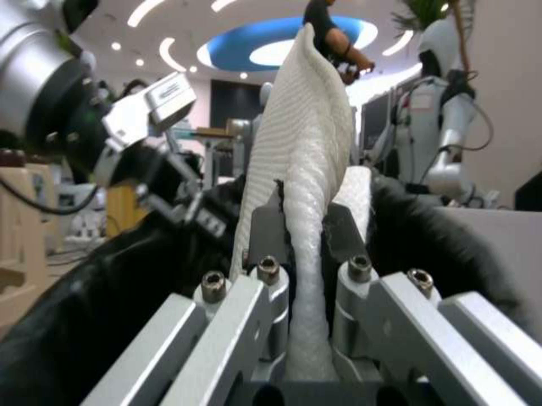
Tell me the distance from the viewpoint to the surface at x=232, y=107. Report lengths in meters.
Answer: approximately 6.0 m
Depth estimate for the surface at x=525, y=92, please. Report lengths in meters.
Answer: approximately 1.6 m
Guess how far the surface at x=212, y=107 is from the lens. Report lengths in meters.
Answer: approximately 5.9 m
Can you tell how far the surface at x=18, y=171 is from the camera, in meters?
Answer: approximately 0.8 m
How far is the surface at x=197, y=40 located from the surface at x=525, y=92, in meters?
Answer: approximately 4.9 m
i need the depth for the surface at x=197, y=40
Report lengths in meters.
Answer: approximately 5.2 m
